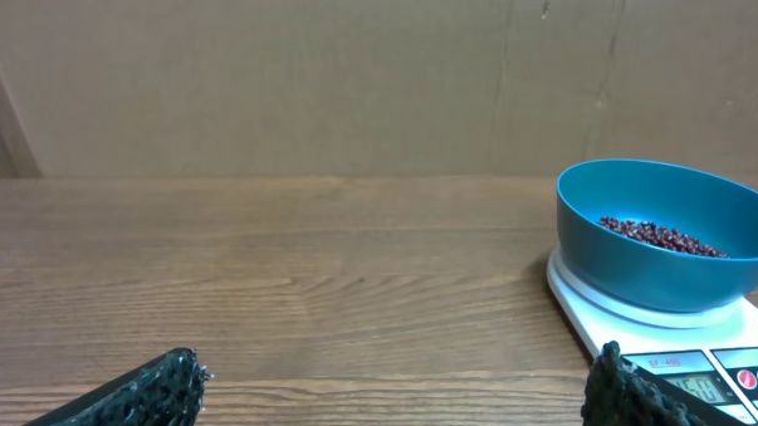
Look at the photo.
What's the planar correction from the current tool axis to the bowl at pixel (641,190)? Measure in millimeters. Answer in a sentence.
Aligning the claw with the bowl at pixel (641,190) in the gripper's frame takes 234 mm to the right and 69 mm down.
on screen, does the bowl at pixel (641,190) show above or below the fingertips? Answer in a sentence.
In the photo, the bowl at pixel (641,190) is above the fingertips.
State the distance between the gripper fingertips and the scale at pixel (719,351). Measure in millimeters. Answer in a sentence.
The gap is 308 mm.
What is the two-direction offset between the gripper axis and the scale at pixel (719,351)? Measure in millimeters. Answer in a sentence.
It's 230 mm to the right and 137 mm down.
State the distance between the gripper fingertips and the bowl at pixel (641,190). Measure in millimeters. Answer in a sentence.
The gap is 386 mm.
